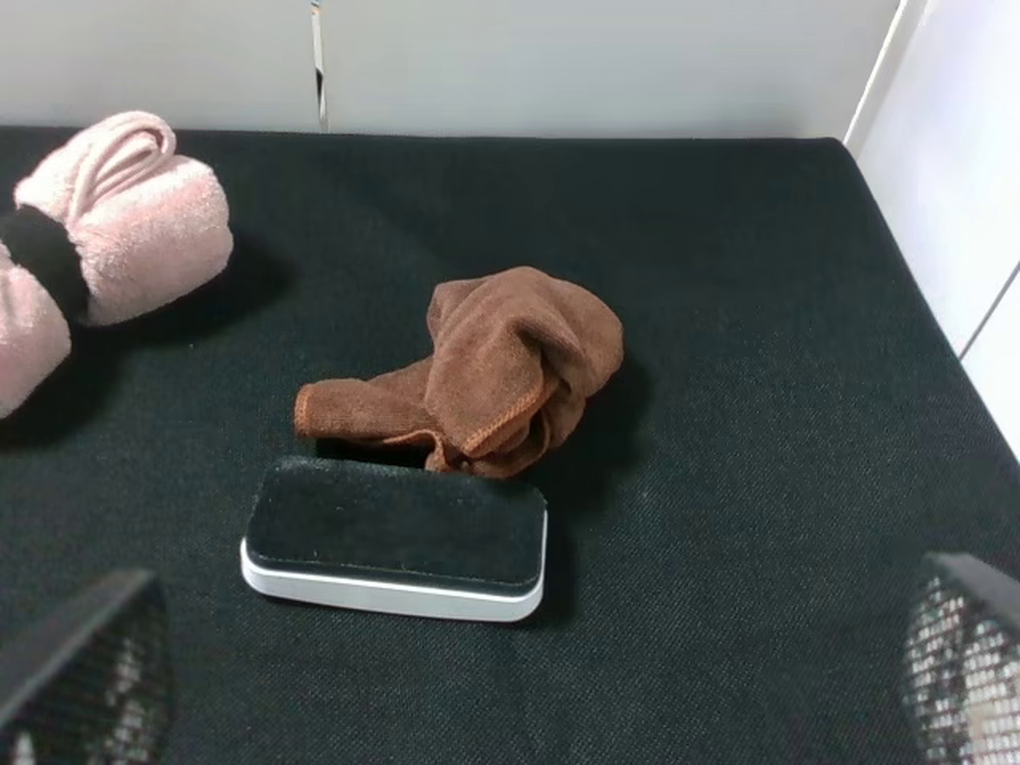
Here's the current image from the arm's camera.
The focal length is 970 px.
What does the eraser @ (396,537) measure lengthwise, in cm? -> I'd put the eraser @ (396,537) at 12.5 centimeters.
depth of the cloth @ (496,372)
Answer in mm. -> Close to 414 millimeters.
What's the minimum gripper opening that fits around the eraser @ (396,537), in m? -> Around 0.063 meters across.
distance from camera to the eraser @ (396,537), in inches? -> Maybe 16.1 inches.
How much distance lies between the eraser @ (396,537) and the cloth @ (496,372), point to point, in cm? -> Straight line: 8.2 centimeters.
